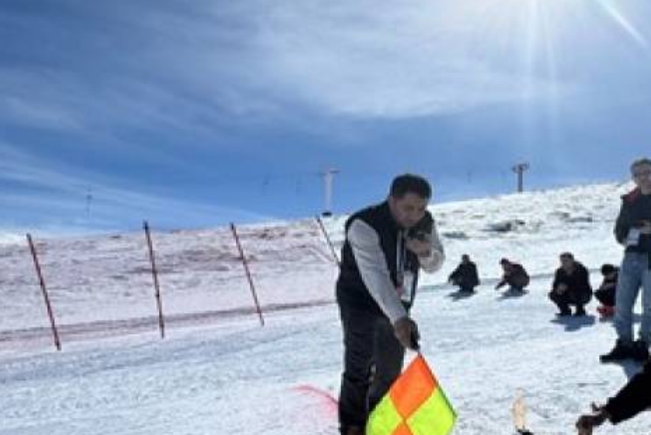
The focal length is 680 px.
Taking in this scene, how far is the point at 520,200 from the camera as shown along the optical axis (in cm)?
3312

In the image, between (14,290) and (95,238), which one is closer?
(14,290)

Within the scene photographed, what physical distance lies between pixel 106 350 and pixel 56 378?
1895 mm

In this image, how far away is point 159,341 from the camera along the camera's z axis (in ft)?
34.6

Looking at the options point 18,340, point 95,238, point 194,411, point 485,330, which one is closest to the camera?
point 194,411

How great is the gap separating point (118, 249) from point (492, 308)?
19.2m

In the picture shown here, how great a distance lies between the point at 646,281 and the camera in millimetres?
5842

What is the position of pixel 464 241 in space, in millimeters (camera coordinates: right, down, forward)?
(4801, 840, 22799)

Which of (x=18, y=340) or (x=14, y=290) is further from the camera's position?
(x=14, y=290)

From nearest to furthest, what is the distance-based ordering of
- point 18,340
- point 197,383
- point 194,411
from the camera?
point 194,411 → point 197,383 → point 18,340

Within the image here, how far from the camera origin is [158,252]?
26.2 meters

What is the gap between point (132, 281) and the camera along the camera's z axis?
21.9 metres

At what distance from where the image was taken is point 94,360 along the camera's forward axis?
9.44 metres

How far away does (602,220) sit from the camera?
25547mm

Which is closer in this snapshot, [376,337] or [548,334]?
[376,337]

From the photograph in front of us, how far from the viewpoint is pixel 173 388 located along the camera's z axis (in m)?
6.96

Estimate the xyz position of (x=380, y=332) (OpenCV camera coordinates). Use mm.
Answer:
(334, 677, 3940)

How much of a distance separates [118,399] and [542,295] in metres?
7.25

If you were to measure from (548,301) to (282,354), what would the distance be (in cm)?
465

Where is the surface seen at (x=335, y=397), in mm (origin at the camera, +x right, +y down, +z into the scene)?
(103, 1504, 5604)

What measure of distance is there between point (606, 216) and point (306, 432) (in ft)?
80.1

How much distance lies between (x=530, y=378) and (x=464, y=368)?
87cm

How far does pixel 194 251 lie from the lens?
86.3ft
